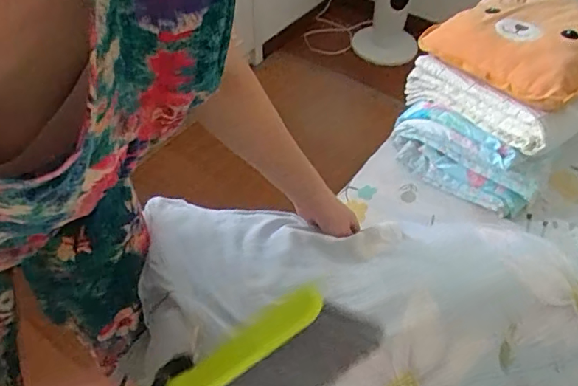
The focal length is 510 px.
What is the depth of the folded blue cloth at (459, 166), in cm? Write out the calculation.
Opposite edges: (395, 123), (533, 197)
True size ≈ 32.2 cm
Size in the image = √((533 - 395)² + (197 - 123)²) = 157 px
Depth = focal length · true size / size in the image = 510 · 32.2 / 157 = 104.6 cm
